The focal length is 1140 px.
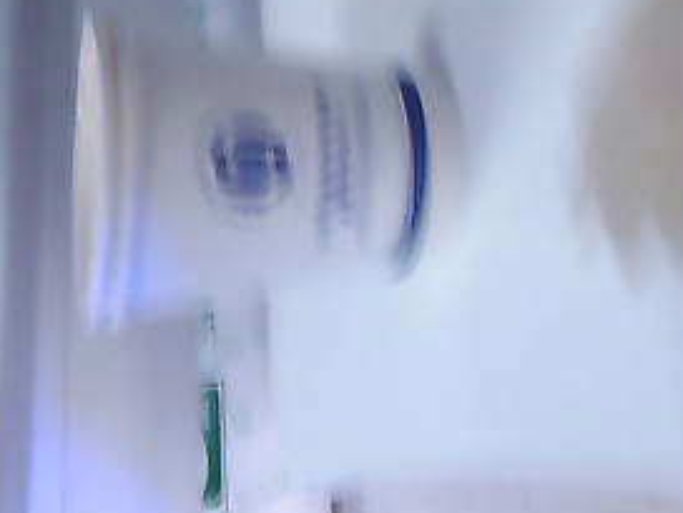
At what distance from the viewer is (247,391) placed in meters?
0.614

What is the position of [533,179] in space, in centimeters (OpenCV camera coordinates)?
(4.5, -1.8, 26.4)

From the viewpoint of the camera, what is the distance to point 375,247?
0.297m

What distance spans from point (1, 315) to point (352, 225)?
48.2 centimetres

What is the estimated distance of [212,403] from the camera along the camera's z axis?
625mm

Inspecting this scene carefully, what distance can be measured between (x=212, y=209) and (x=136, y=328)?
45.7 cm

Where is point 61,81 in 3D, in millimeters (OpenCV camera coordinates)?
(-170, -108, 723)

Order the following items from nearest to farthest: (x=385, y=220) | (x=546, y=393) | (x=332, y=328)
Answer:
(x=546, y=393)
(x=385, y=220)
(x=332, y=328)

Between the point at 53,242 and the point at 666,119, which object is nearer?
the point at 666,119

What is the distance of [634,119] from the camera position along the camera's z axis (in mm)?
218

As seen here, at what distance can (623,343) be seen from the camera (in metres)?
0.227

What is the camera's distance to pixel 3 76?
0.735m

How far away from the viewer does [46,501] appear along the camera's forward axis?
2.262 feet

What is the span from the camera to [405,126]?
0.291 m

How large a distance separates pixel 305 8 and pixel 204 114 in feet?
0.688

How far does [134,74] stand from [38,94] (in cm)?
47.5

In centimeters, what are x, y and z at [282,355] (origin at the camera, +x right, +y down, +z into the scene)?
(-2.5, 4.3, 52.0)

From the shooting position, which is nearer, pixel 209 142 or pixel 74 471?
pixel 209 142

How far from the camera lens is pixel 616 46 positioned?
0.730ft

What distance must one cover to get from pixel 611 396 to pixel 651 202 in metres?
0.044

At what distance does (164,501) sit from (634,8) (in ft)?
1.816

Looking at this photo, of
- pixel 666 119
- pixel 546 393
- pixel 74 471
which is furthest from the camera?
pixel 74 471

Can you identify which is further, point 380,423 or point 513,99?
point 380,423
